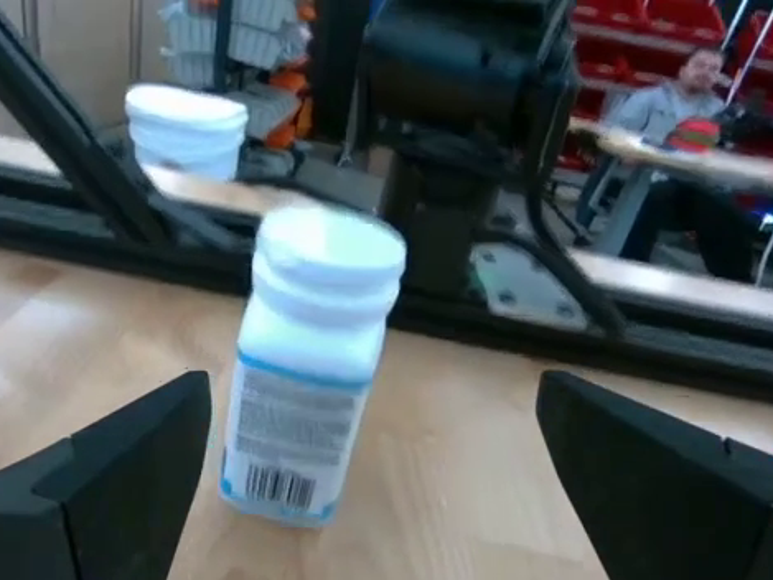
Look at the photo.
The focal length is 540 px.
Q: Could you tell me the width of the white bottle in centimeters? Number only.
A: 3.4
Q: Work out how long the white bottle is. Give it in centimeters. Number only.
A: 8.9
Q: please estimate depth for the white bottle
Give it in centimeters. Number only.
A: 12.4
